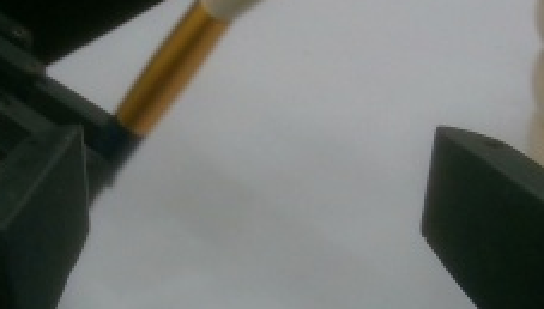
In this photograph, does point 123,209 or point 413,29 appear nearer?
point 123,209

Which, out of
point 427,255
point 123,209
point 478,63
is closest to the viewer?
point 427,255

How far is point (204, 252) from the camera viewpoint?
27.3 cm

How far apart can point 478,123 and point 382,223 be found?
0.09 m

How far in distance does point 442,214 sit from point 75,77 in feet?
1.38

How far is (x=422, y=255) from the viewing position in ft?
0.81

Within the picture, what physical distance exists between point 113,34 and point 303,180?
1.035ft

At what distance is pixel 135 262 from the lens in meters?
0.28

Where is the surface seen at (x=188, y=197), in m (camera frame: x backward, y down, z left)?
(-0.307, 0.025, 0.050)

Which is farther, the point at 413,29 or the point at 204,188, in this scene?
the point at 413,29

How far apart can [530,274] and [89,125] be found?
135 mm

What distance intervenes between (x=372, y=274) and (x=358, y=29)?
0.766ft

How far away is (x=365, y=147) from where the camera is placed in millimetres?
312

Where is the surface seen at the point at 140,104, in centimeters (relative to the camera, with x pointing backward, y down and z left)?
(-15.7, -1.6, 4.1)

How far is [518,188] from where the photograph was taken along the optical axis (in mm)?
86

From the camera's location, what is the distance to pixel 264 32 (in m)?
0.45

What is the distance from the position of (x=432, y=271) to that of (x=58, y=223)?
0.627 ft

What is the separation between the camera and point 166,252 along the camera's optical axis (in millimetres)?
278

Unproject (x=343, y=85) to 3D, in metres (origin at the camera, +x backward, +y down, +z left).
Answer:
(-0.365, -0.048, -0.048)

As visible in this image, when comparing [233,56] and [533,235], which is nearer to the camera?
[533,235]

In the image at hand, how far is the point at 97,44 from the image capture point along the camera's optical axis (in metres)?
0.51

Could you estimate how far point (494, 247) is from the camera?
0.09 metres

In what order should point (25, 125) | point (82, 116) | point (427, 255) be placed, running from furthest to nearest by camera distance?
1. point (427, 255)
2. point (82, 116)
3. point (25, 125)
